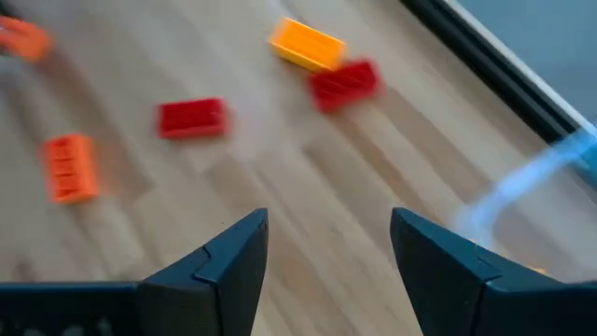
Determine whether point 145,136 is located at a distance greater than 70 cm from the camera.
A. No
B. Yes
A
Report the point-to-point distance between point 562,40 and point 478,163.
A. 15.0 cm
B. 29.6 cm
A
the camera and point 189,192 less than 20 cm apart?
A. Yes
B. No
B
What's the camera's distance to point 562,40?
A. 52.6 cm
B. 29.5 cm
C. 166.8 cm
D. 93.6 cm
B
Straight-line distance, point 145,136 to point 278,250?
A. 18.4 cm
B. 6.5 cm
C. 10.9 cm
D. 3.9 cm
A
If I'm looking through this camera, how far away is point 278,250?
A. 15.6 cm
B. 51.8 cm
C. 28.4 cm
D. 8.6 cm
C
